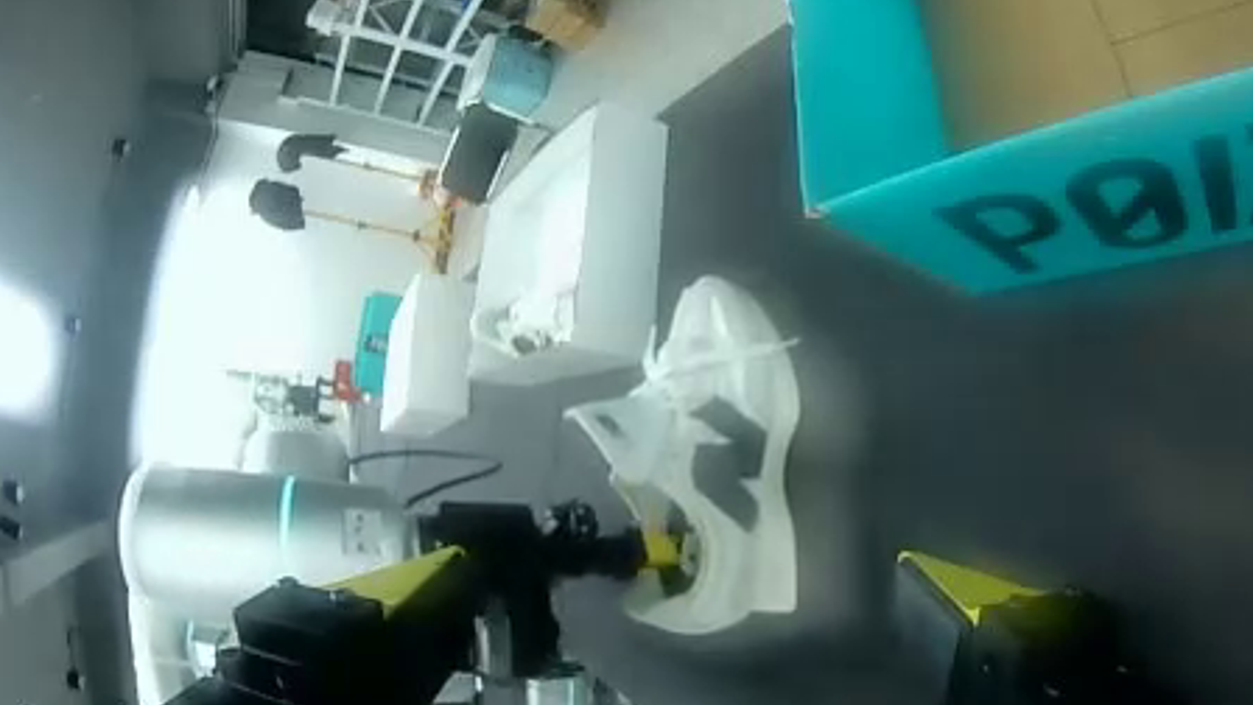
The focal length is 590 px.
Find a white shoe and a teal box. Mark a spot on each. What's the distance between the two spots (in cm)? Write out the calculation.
White shoe: at (697, 440), depth ≈ 43.1 cm
Teal box: at (1083, 208), depth ≈ 20.8 cm
Difference in the image plane ≈ 20.8 cm
Depth difference = 43.1 - 20.8 = 22.3 cm
Total distance = sqrt(difference in the image plane^2 + depth difference^2) = sqrt(20.8^2 + 22.3^2) = 30.5 cm
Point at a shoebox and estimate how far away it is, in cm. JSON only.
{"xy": [569, 12], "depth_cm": 286.6}
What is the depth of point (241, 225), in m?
3.595
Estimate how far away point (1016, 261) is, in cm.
27.7
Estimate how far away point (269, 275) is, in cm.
367.8
